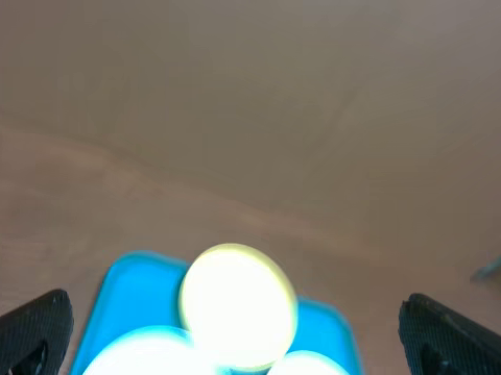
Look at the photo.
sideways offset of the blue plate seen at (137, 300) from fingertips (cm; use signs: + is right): -13.7
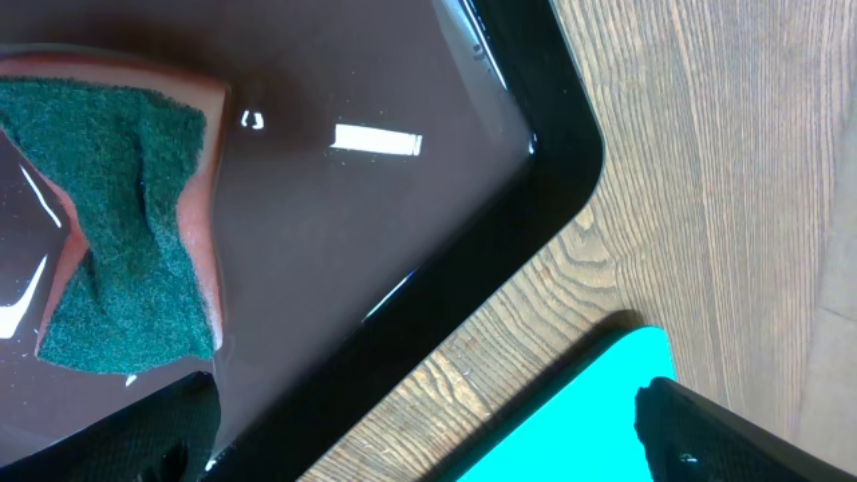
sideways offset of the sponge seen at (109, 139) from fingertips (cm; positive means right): -8.0
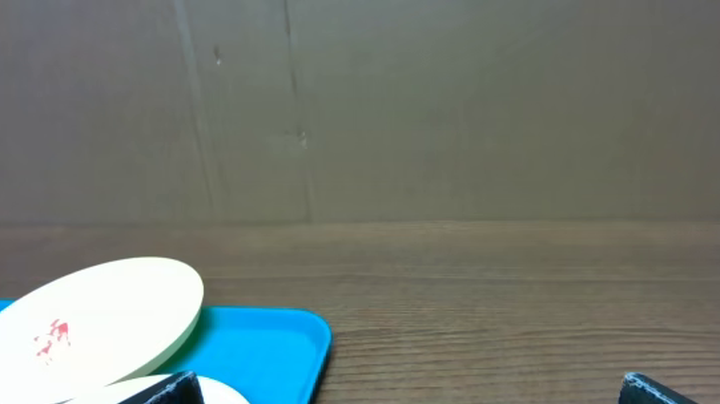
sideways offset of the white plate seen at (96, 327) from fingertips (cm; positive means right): -29.4
